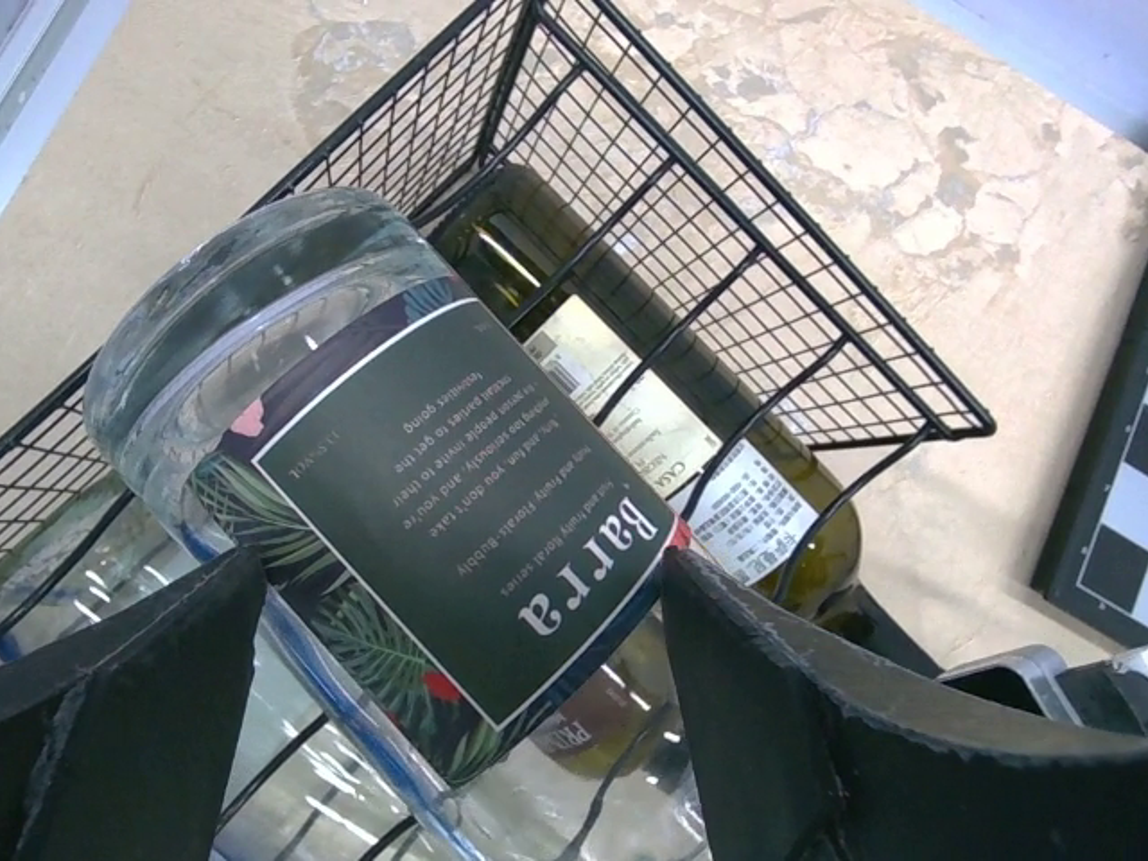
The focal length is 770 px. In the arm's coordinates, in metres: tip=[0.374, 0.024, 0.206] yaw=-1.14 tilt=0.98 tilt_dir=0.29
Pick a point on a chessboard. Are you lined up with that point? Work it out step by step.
Chessboard: pixel (1143, 569)
Going straight down, the gripper lands at: (461, 563)
Gap right in the picture ≈ 0.383 m
Gap up in the picture ≈ -0.012 m
Picture right, in the arm's axes = (cos(yaw), sin(yaw)) = (cos(-1.14), sin(-1.14)) = (0.418, -0.909)
Picture up, in the arm's axes = (-sin(yaw), cos(yaw)) = (0.909, 0.418)
Move = gap right · picture right + gap up · picture up = 0.383 · (0.418, -0.909) + (-0.012) · (0.909, 0.418) = (0.149, -0.353) m
Target = tip + move = (0.374, 0.024) + (0.149, -0.353) = (0.523, -0.329) m
Distance to move = √(0.149² + (-0.353)²) = 0.383 m
Lined up (within 0.02 m)? 0.383 ≥ 0.02, so no
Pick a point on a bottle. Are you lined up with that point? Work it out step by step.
Bottle: pixel (330, 422)
Going straight down, the gripper lands at: (461, 563)
Gap right in the picture ≈ -0.026 m
Gap up in the picture ≈ 0.025 m
Picture right, in the arm's axes = (cos(yaw), sin(yaw)) = (cos(-1.14), sin(-1.14)) = (0.418, -0.909)
Picture up, in the arm's axes = (-sin(yaw), cos(yaw)) = (0.909, 0.418)
Move = gap right · picture right + gap up · picture up = -0.026 · (0.418, -0.909) + 0.025 · (0.909, 0.418) = (0.012, 0.034) m
Target = tip + move = (0.374, 0.024) + (0.012, 0.034) = (0.386, 0.058) m
Distance to move = √(0.012² + 0.034²) = 0.036 m
Lined up (within 0.02 m)? 0.036 ≥ 0.02, so no
